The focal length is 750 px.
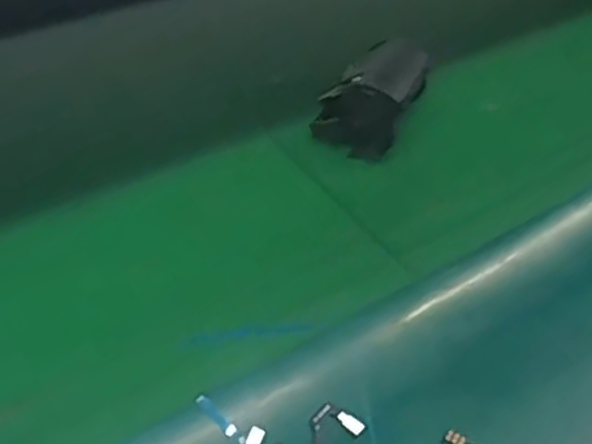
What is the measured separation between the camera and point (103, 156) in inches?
24.12

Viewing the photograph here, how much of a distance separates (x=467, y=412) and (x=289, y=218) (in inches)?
5.56

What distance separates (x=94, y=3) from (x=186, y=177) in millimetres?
218

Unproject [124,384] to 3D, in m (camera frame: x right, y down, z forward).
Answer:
(-0.069, 0.065, 0.303)

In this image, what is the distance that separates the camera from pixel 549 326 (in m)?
0.32

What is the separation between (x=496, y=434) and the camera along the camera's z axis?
0.941ft

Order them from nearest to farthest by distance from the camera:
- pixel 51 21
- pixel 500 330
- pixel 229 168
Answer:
pixel 500 330 < pixel 229 168 < pixel 51 21

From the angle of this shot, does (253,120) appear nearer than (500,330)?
No

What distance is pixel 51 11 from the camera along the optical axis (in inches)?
22.00

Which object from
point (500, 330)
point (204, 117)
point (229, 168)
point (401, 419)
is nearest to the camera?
point (401, 419)

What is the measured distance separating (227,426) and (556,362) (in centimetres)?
14.0

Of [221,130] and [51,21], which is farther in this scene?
[221,130]

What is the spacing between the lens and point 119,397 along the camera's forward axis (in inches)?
11.66

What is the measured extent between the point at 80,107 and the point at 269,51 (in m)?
0.16

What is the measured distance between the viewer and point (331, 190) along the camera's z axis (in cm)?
39.4

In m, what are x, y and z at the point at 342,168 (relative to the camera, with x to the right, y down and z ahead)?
(0.025, -0.028, 0.405)

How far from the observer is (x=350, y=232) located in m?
0.37

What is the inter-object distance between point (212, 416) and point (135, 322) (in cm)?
8.0

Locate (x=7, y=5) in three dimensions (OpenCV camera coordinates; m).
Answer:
(-0.203, -0.152, 0.543)

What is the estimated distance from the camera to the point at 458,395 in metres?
0.30

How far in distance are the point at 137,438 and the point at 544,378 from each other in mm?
164

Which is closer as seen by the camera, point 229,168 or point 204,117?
point 229,168

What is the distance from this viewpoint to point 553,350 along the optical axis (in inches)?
12.43
